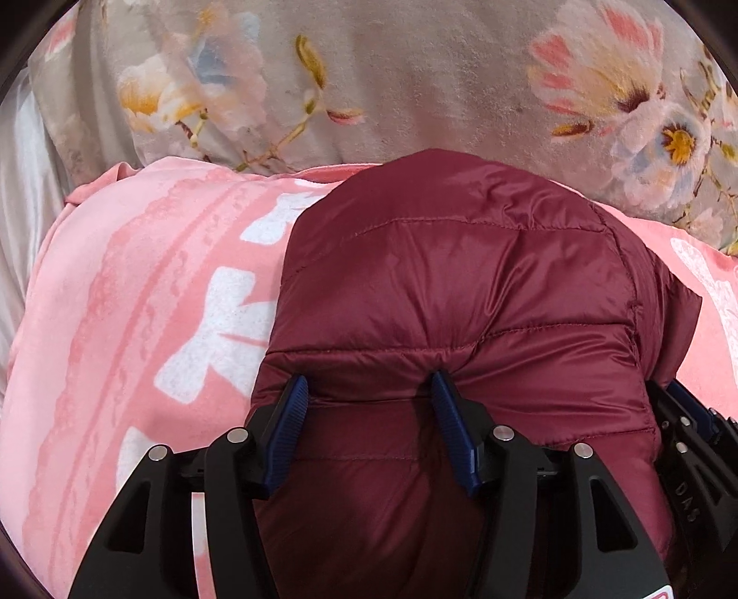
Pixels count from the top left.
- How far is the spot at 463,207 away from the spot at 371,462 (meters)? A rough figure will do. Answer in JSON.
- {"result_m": 0.12}
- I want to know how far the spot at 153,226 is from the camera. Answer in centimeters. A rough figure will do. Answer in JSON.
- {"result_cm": 22}
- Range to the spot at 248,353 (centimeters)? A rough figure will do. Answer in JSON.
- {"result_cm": 18}
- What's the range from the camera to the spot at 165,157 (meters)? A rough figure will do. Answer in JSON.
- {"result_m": 0.31}
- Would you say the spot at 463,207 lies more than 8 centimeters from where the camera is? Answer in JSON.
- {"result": true}
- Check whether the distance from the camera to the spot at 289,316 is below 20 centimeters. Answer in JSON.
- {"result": true}
